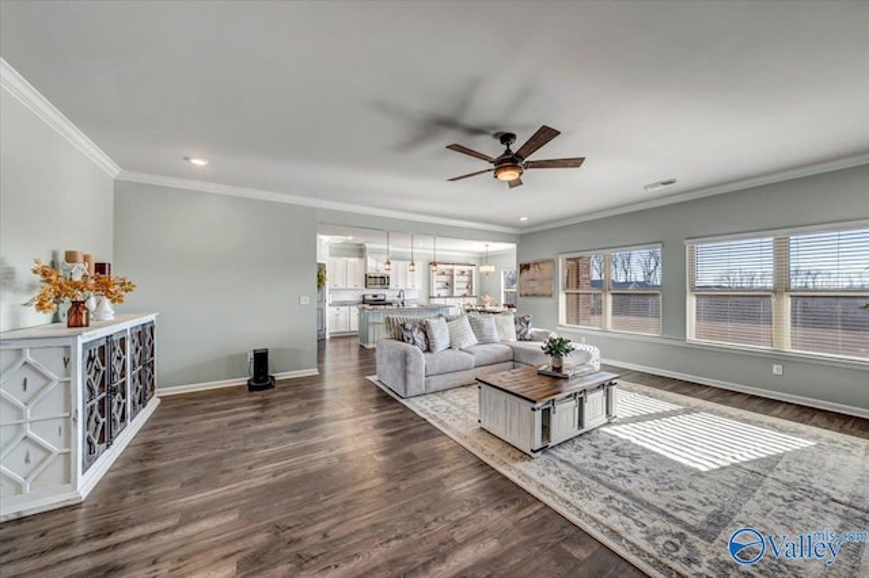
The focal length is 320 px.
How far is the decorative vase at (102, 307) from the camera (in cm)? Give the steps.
Edges: (103, 296), (103, 321)
True span: about 22.4 cm
Span in the image = 321 - 296 = 25 px
Distance from the camera = focal length * true span / span in the image = 320 * 22.4 / 25 = 286.7 cm
